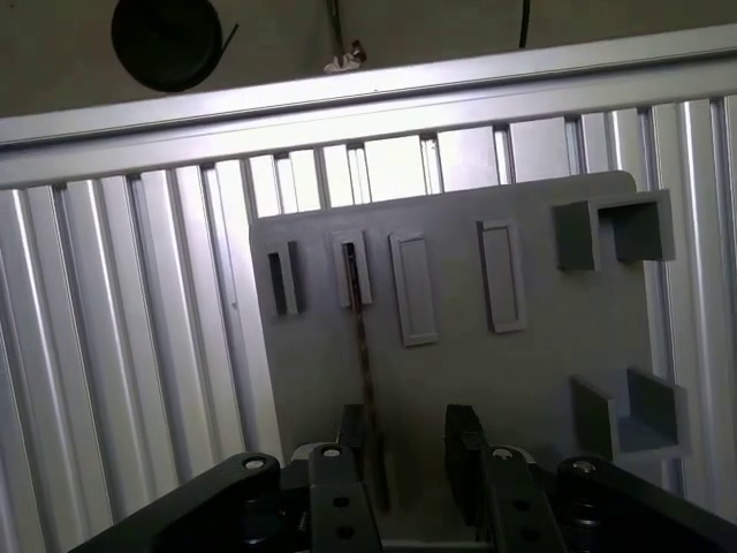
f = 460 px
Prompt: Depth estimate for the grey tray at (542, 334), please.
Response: Depth: 24.3 cm.

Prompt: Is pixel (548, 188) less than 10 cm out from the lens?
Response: No

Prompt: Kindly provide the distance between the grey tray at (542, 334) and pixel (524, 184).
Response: Best guess: 8.0 cm.

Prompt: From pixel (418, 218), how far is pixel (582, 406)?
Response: About 13.0 cm apart.

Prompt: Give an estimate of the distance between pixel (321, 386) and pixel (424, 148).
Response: Looks like 13.9 cm.

